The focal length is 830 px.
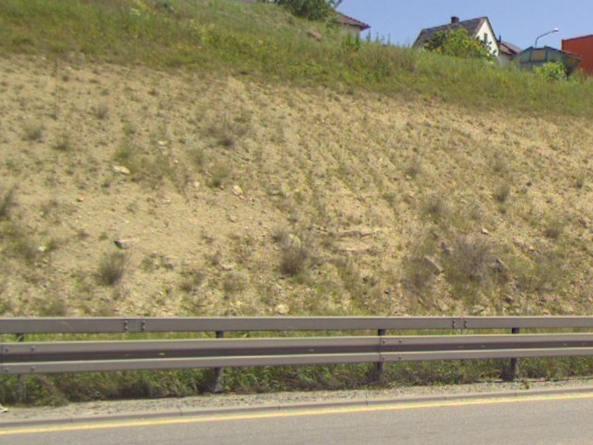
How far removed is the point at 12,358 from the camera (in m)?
8.88

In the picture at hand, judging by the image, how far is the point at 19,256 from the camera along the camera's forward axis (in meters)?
14.1

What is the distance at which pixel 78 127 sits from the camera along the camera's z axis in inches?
704

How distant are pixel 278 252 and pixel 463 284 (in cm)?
361

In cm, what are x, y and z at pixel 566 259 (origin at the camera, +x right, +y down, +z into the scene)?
(595, 77, 1778)

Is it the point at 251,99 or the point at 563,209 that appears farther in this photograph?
the point at 251,99

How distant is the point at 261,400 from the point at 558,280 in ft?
31.7

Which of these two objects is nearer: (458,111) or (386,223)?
(386,223)

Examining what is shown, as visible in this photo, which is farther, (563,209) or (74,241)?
(563,209)

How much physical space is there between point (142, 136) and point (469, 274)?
7212 mm

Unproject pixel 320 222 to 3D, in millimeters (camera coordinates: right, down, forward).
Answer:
(511, -5, 16636)

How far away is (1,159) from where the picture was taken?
53.5 feet

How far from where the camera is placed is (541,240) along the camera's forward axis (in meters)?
18.2

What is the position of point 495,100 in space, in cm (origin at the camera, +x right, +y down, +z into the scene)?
(606, -365, 2508)

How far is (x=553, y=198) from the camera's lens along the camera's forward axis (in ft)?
66.6

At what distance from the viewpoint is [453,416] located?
814cm

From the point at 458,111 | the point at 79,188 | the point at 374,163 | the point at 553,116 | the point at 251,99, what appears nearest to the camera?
the point at 79,188

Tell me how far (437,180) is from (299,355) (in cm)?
1057

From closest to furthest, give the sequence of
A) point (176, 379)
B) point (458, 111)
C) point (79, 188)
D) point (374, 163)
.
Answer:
point (176, 379)
point (79, 188)
point (374, 163)
point (458, 111)

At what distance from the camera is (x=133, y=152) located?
57.3 ft

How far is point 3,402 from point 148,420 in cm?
160

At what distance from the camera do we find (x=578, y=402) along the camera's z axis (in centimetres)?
891

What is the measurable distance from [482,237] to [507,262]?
101 cm
